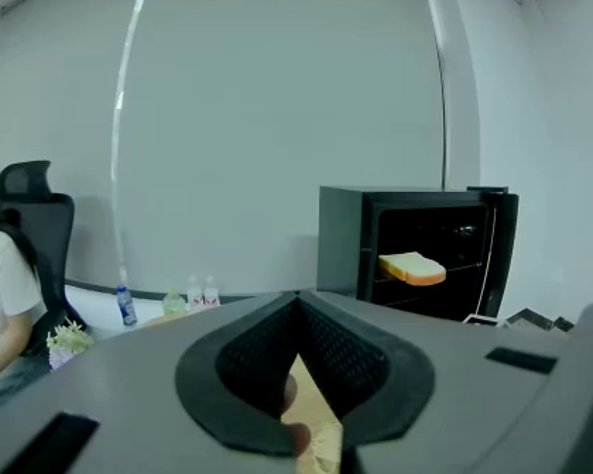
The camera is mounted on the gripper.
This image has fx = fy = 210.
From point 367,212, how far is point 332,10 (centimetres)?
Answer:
Around 116.1 centimetres, point to point.
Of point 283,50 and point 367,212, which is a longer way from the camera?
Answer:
Point 283,50, by depth.
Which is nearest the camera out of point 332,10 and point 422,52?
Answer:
Point 332,10 is nearer the lens.
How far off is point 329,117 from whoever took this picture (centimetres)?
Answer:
88.2 centimetres from the camera.
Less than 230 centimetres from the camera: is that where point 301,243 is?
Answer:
Yes
